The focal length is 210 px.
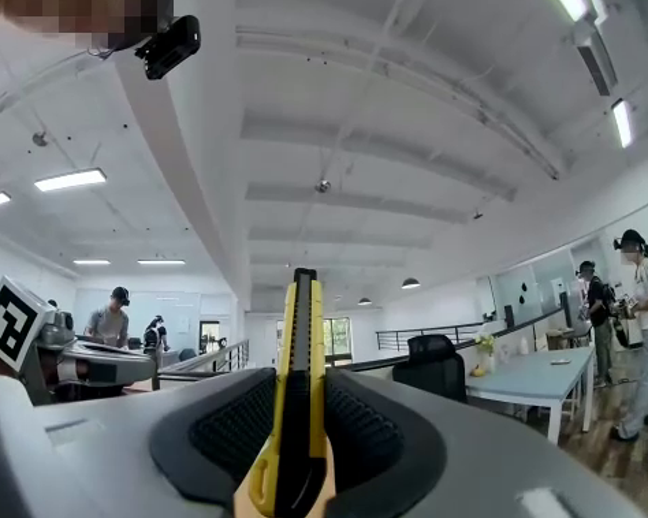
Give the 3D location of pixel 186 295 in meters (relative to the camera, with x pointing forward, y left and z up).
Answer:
(5.022, 3.856, -1.011)

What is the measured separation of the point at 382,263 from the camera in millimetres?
6929

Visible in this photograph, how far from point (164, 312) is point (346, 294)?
6227 mm

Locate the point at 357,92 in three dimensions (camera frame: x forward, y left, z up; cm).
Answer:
(203.1, -41.4, 191.0)

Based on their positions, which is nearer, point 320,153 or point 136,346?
point 320,153

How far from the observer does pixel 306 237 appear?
207.00 inches

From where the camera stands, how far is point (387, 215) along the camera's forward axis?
4832mm

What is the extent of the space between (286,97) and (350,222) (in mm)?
3313

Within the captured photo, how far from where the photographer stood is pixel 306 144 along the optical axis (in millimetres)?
2500

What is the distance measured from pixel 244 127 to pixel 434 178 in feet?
11.206

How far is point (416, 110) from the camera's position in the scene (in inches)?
89.25

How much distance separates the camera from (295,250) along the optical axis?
19.537 feet

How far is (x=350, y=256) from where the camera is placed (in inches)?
263.79

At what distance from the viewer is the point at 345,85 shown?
1946 millimetres

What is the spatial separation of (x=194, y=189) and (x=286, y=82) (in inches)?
64.77

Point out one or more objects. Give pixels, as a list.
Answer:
- knife (298, 375)

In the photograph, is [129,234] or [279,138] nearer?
[279,138]

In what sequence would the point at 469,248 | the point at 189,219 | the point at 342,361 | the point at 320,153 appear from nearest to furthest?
the point at 189,219, the point at 320,153, the point at 469,248, the point at 342,361
